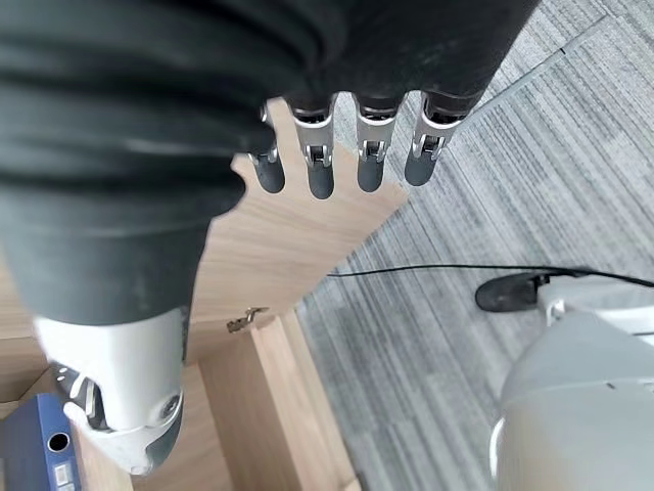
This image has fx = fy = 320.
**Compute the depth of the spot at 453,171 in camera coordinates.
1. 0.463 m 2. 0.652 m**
2

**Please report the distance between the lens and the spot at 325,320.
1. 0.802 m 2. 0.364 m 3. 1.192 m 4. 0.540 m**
1

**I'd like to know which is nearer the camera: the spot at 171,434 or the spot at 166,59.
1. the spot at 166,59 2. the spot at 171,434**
1

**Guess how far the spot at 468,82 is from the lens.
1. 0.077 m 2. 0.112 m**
1

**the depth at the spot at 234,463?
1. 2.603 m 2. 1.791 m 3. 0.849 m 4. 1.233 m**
3

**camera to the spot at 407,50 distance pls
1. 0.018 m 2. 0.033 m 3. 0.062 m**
3

